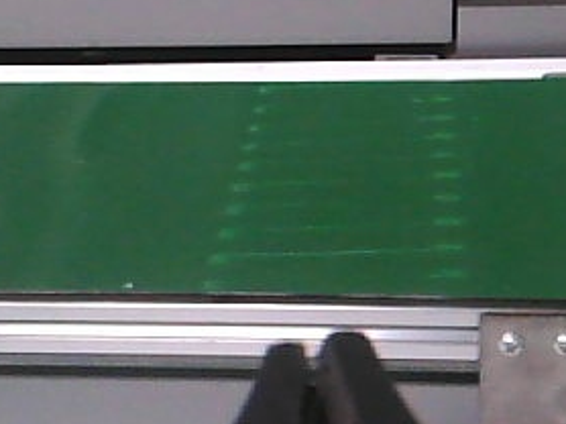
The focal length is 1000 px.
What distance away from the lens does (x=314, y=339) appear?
30.8cm

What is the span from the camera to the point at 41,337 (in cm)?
32.0

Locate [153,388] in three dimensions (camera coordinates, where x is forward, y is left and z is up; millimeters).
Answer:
(384, 48, -66)

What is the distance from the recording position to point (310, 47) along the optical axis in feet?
2.044

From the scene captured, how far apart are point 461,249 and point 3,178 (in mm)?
173

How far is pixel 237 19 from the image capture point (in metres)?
0.616

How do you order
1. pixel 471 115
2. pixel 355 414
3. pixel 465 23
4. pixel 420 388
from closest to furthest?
pixel 355 414 < pixel 420 388 < pixel 471 115 < pixel 465 23

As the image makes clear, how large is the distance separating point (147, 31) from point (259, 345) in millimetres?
360

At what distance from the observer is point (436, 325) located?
0.993 ft

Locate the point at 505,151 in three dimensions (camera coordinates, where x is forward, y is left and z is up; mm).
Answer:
(369, -83, 22)

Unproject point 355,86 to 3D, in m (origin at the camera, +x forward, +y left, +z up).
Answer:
(0.421, -0.031, 0.053)

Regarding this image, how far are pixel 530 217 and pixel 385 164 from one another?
0.197ft

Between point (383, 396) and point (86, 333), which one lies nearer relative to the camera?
point (383, 396)

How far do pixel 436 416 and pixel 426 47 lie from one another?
31.4cm

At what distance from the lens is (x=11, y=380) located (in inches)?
15.50

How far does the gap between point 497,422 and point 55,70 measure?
0.417m

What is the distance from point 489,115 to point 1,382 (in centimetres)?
21.5

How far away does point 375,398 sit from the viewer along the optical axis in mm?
97

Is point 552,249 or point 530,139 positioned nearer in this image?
point 552,249

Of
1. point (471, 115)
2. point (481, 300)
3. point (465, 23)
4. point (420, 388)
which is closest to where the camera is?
point (481, 300)

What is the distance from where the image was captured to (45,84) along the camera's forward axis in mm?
442

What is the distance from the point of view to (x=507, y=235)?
1.063ft

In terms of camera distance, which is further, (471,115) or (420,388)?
(471,115)
